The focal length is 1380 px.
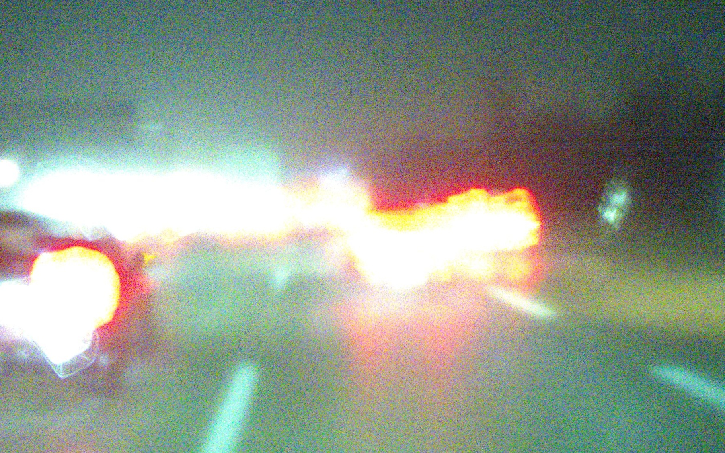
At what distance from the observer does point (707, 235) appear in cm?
4831

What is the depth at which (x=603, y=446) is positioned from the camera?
8.81 meters

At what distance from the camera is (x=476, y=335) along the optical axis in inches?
601

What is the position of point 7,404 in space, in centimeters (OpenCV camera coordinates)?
(-225, 112, 873)

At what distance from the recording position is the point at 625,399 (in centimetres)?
1058

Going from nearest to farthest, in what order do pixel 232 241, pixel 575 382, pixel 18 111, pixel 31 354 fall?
pixel 31 354, pixel 575 382, pixel 18 111, pixel 232 241

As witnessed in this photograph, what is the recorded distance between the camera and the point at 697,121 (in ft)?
158

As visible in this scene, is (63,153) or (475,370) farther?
(63,153)

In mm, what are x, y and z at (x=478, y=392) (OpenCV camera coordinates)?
(920, 1313, 10946)

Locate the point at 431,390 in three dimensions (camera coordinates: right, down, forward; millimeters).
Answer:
(559, 1327, 11195)

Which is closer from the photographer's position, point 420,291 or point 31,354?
point 31,354

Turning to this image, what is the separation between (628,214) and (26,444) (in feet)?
192

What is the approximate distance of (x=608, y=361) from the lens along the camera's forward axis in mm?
13413

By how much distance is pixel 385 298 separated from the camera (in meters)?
20.3

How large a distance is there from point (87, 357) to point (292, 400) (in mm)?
2062

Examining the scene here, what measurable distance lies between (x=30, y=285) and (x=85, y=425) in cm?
97

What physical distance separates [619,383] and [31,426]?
16.6 ft

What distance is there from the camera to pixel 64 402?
28.9 feet

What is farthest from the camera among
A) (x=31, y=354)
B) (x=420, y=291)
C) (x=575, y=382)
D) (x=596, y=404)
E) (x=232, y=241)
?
(x=232, y=241)

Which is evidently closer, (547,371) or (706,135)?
(547,371)

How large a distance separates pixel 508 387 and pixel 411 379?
0.89 meters

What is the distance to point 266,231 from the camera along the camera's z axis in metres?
62.9

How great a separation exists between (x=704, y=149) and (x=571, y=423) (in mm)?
40505
